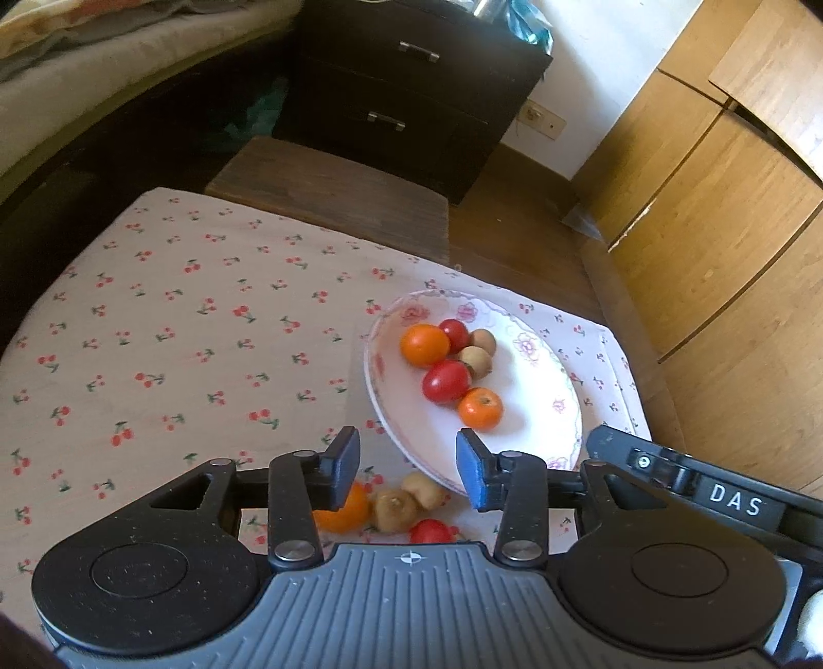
### Which is the more faraway one, the white flowered plate seen at (541, 423) or the yellowish fruit seen at (427, 491)?
white flowered plate

### In this image, is the orange fruit seen at (424, 345) narrower than 60 mm? Reply YES or NO.
YES.

